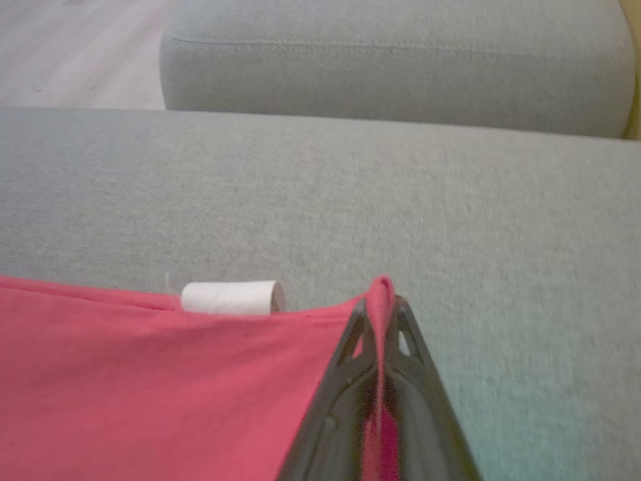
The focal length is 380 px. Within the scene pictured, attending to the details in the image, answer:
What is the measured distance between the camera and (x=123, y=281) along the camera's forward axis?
0.192 metres

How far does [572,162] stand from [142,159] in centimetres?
27.1

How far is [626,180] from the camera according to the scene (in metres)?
0.203

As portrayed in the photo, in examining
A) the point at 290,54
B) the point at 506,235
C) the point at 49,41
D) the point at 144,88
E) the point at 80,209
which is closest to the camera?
the point at 506,235

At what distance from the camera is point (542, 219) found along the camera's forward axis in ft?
0.610

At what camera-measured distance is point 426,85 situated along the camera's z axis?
1.305 ft

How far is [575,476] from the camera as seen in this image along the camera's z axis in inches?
4.35

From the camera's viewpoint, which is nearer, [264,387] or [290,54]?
[264,387]

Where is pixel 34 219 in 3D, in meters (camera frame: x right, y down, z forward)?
(-0.159, -0.011, 0.233)

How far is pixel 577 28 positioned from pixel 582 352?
15.09 inches

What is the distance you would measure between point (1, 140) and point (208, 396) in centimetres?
28.5

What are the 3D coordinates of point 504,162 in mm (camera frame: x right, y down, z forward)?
(113, -49, 225)

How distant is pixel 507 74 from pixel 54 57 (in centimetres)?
136.8

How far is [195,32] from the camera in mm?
461

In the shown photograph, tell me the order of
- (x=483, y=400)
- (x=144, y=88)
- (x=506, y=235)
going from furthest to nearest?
(x=144, y=88) → (x=506, y=235) → (x=483, y=400)

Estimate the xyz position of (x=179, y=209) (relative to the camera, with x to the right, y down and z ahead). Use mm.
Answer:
(-76, -16, 222)

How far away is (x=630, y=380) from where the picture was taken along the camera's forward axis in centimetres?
12.7

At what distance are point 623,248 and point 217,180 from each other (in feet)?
0.732

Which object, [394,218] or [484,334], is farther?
[394,218]

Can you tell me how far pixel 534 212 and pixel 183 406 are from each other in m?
0.187

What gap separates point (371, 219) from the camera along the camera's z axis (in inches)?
7.81

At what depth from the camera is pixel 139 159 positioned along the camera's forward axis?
263mm

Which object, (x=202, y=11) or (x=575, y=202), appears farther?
(x=202, y=11)
